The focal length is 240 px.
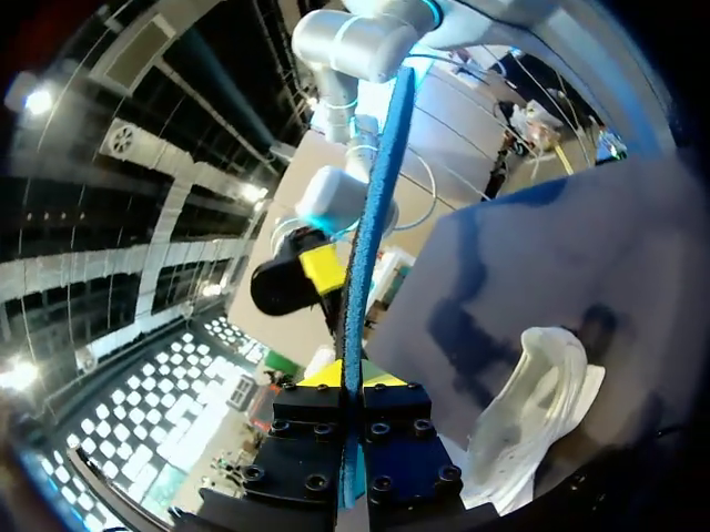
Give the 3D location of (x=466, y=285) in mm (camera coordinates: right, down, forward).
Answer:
(271, 33, 515)

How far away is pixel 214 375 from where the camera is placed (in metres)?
6.124

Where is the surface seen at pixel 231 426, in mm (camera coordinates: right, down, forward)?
(-3726, 4739, 5321)

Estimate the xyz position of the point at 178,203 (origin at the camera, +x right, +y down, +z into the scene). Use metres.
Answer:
(-4.369, -1.707, 4.488)

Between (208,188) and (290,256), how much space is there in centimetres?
680.2

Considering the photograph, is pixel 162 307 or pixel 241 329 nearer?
pixel 241 329

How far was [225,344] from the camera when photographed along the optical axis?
6.808m

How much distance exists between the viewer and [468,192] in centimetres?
204.2

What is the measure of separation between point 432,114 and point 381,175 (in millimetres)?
2594

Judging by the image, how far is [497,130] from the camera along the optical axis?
76.86 inches

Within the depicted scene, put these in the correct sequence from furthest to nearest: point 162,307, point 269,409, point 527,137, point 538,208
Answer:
1. point 162,307
2. point 269,409
3. point 527,137
4. point 538,208

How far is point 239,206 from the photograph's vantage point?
688.1 centimetres

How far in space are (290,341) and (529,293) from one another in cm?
254.9

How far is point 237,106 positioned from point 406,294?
623.6 cm

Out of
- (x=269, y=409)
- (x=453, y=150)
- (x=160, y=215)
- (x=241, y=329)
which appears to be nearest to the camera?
(x=453, y=150)

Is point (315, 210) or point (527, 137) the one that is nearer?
point (315, 210)

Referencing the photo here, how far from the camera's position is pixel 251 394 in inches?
115.39

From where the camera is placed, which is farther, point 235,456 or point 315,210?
point 235,456

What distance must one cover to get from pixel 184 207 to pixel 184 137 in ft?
6.358

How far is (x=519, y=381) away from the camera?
0.176m

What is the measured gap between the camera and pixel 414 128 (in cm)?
197.8

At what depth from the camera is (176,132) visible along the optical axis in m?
3.412

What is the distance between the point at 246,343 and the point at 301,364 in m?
5.497
